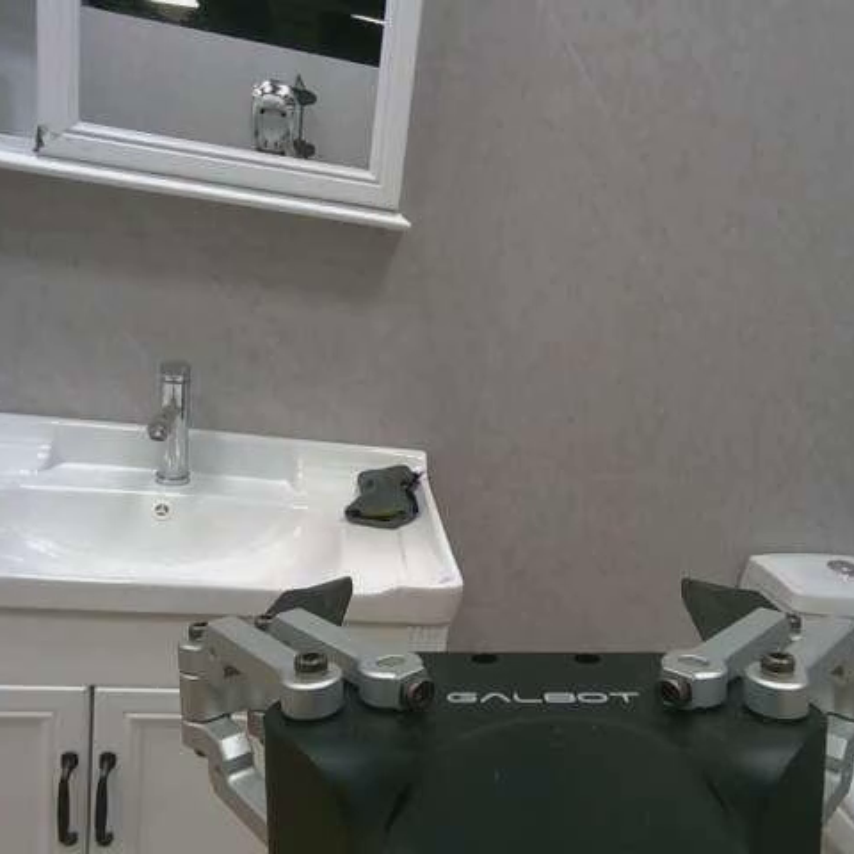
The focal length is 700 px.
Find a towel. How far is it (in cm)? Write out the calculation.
Location: (383, 495)
Opposite edges: (356, 496), (417, 496)
Apparent span = 417 - 356 = 61 px
True span ≈ 9.1 cm
Depth = focal length · true span / apparent span = 700 · 9.1 / 61 = 104.4 cm
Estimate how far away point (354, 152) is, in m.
0.95
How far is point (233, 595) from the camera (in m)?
0.70
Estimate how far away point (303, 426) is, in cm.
108.3
